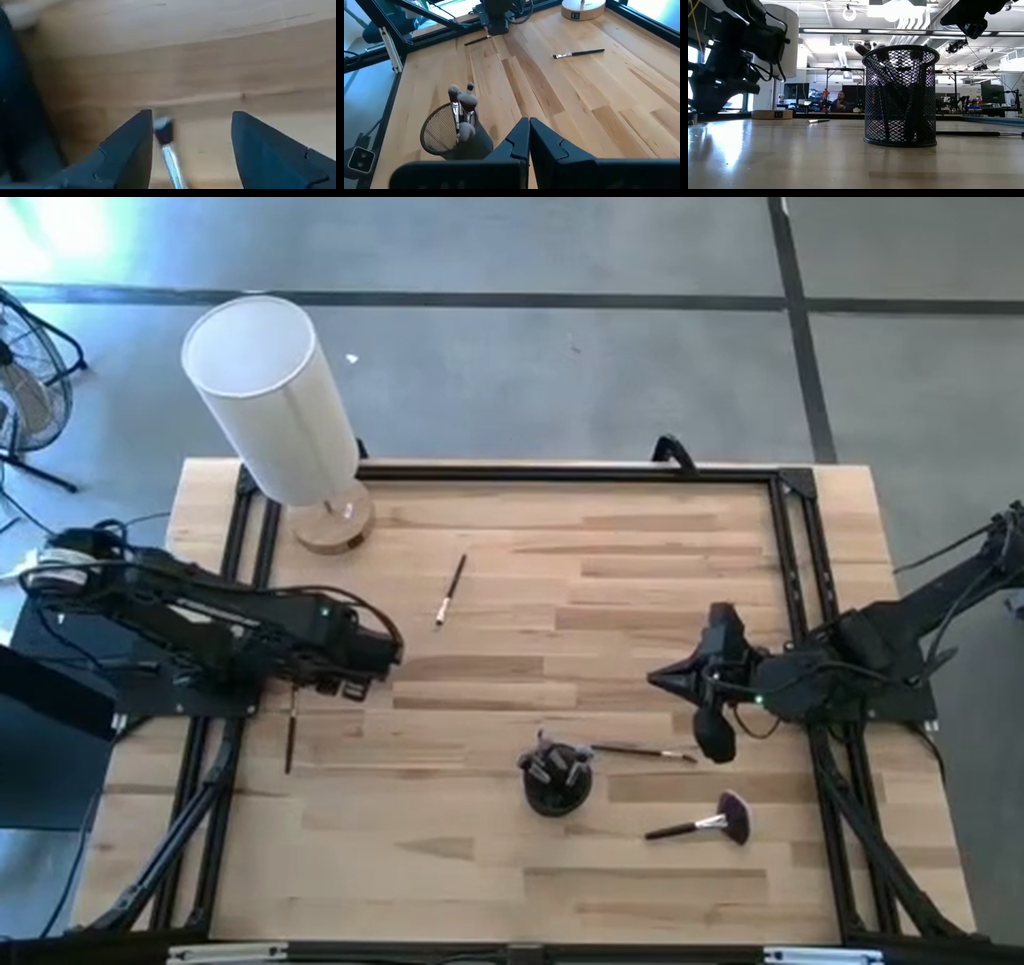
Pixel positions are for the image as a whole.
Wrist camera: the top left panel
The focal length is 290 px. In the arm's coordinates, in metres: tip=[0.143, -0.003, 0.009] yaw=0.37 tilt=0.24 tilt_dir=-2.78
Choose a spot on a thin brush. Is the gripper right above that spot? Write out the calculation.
Thin brush: at (175, 179)
Where the gripper would land: (203, 107)
Error right in the picture ≈ -0.012 m
Error up in the picture ≈ -0.040 m
Picture right, in the arm's axes = (cos(yaw), sin(yaw)) = (cos(0.37), sin(0.37)) = (0.932, 0.362)
Picture up, in the arm's axes = (-sin(yaw), cos(yaw)) = (-0.362, 0.932)
Move = error right × picture right + error up × picture up = -0.012 × (0.932, 0.362) + (-0.040) × (-0.362, 0.932) = (0.003, -0.042) m
Target = tip + move = (0.143, -0.003) + (0.003, -0.042) = (0.146, -0.045) m
Distance to move = √(0.003² + (-0.042)²) = 0.042 m
Lined up (within 0.02 m)? 0.042 ≥ 0.02, so no
